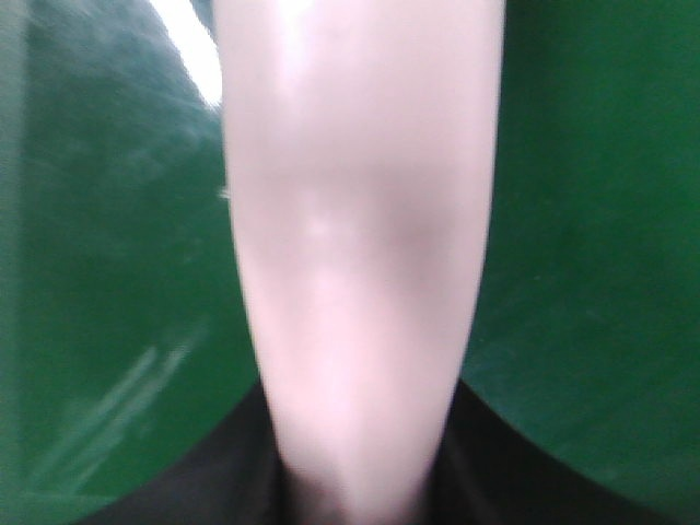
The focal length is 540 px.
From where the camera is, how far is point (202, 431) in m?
0.209

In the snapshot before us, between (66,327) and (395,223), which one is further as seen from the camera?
(66,327)

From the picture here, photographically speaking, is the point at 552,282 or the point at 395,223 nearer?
the point at 395,223

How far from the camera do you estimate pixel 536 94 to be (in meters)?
0.148

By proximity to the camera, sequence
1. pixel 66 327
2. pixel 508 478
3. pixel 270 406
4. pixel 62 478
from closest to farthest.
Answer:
pixel 508 478, pixel 270 406, pixel 66 327, pixel 62 478

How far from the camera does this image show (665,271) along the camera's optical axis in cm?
16.8

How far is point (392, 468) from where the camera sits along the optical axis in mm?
85

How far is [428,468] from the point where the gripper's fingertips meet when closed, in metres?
0.036

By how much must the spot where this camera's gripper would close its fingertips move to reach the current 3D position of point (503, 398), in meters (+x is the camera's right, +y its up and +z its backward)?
(0.051, -0.022, -0.065)

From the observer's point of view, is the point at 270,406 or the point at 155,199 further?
the point at 155,199

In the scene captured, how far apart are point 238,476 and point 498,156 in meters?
0.116

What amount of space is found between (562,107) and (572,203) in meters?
0.029

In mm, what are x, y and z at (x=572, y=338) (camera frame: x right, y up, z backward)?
(71, -31, -178)

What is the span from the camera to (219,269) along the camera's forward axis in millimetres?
167

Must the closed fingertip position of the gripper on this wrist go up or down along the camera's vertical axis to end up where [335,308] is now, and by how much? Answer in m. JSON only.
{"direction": "up", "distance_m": 0.020}

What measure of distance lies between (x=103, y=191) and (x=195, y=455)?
0.113m

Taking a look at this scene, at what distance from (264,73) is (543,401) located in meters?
0.157

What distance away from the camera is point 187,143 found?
0.500ft

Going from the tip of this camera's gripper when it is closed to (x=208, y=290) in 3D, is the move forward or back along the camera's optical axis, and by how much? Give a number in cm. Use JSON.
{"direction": "forward", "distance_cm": 4.8}

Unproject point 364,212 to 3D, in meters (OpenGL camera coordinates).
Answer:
(0.002, 0.005, -0.077)

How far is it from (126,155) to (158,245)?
0.028m

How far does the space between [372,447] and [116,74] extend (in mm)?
125

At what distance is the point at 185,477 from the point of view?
68 millimetres

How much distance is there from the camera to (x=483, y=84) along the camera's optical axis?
0.082 meters

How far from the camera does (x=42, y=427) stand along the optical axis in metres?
0.211

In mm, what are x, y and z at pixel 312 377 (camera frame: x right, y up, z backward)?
(-7, -21, -84)

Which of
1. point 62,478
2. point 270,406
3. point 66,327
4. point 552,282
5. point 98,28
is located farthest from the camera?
point 62,478
